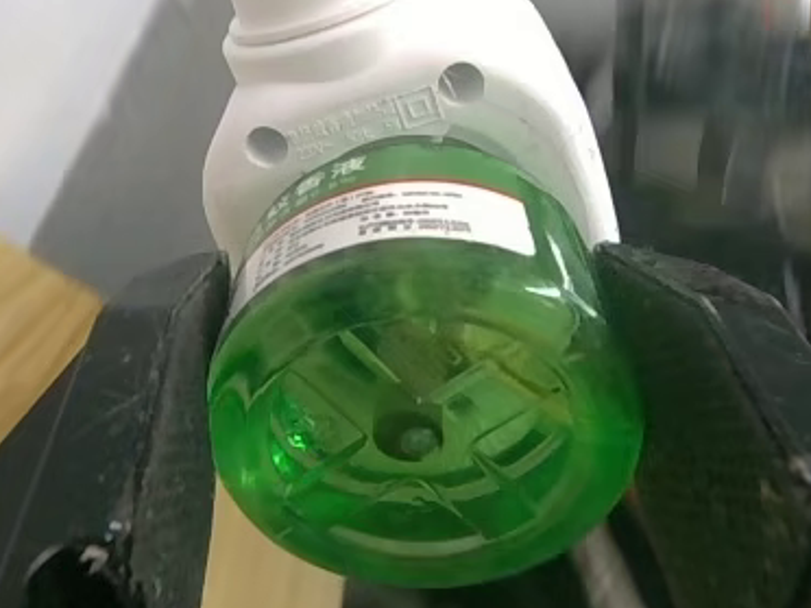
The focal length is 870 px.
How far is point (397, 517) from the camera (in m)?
0.091
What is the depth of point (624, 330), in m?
0.088
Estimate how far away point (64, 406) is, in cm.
6.8
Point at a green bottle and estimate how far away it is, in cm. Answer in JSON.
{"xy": [426, 417], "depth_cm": 8.5}
